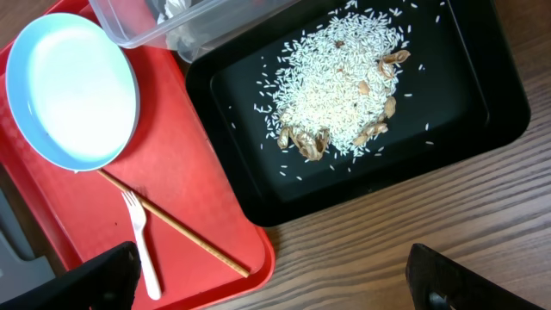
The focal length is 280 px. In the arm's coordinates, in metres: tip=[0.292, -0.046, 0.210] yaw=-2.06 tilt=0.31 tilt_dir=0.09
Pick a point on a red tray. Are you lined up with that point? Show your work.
Red tray: at (167, 164)
Going straight down, the gripper lands at: (308, 153)
Offset right in the picture ≈ -0.174 m
Offset up in the picture ≈ -0.021 m
Picture right, in the arm's axes = (cos(yaw), sin(yaw)) = (cos(-2.06), sin(-2.06)) = (-0.470, -0.883)
Picture up, in the arm's axes = (-sin(yaw), cos(yaw)) = (0.883, -0.470)
Move = offset right × picture right + offset up × picture up = -0.174 × (-0.470, -0.883) + (-0.021) × (0.883, -0.470) = (0.063, 0.164) m
Goal = tip + move = (0.292, -0.046) + (0.063, 0.164) = (0.355, 0.118) m
Distance to move = √(0.063² + 0.164²) = 0.176 m
Lined up (within 0.02 m)? 0.176 ≥ 0.02, so no
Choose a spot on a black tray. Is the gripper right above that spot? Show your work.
Black tray: at (467, 99)
Going straight down, the gripper lands at: (308, 153)
Offset right in the picture ≈ 0.151 m
Offset up in the picture ≈ 0.059 m
Picture right, in the arm's axes = (cos(yaw), sin(yaw)) = (cos(-2.06), sin(-2.06)) = (-0.470, -0.883)
Picture up, in the arm's axes = (-sin(yaw), cos(yaw)) = (0.883, -0.470)
Move = offset right × picture right + offset up × picture up = 0.151 × (-0.470, -0.883) + 0.059 × (0.883, -0.470) = (-0.019, -0.161) m
Goal = tip + move = (0.292, -0.046) + (-0.019, -0.161) = (0.273, -0.207) m
Distance to move = √((-0.019)² + (-0.161)²) = 0.162 m
Lined up (within 0.02 m)? 0.162 ≥ 0.02, so no
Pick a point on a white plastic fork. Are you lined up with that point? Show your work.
White plastic fork: at (136, 211)
Going straight down, the gripper lands at: (308, 153)
Offset right in the picture ≈ -0.220 m
Offset up in the picture ≈ -0.084 m
Picture right, in the arm's axes = (cos(yaw), sin(yaw)) = (cos(-2.06), sin(-2.06)) = (-0.470, -0.883)
Picture up, in the arm's axes = (-sin(yaw), cos(yaw)) = (0.883, -0.470)
Move = offset right × picture right + offset up × picture up = -0.220 × (-0.470, -0.883) + (-0.084) × (0.883, -0.470) = (0.029, 0.234) m
Goal = tip + move = (0.292, -0.046) + (0.029, 0.234) = (0.321, 0.188) m
Distance to move = √(0.029² + 0.234²) = 0.236 m
Lined up (within 0.02 m)? 0.236 ≥ 0.02, so no
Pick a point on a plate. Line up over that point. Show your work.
Plate: at (71, 84)
Going straight down, the gripper lands at: (308, 153)
Offset right in the picture ≈ -0.298 m
Offset up in the picture ≈ 0.076 m
Picture right, in the arm's axes = (cos(yaw), sin(yaw)) = (cos(-2.06), sin(-2.06)) = (-0.470, -0.883)
Picture up, in the arm's axes = (-sin(yaw), cos(yaw)) = (0.883, -0.470)
Move = offset right × picture right + offset up × picture up = -0.298 × (-0.470, -0.883) + 0.076 × (0.883, -0.470) = (0.207, 0.227) m
Goal = tip + move = (0.292, -0.046) + (0.207, 0.227) = (0.499, 0.181) m
Distance to move = √(0.207² + 0.227²) = 0.307 m
Already lined up (within 0.02 m)? 0.307 ≥ 0.02, so no
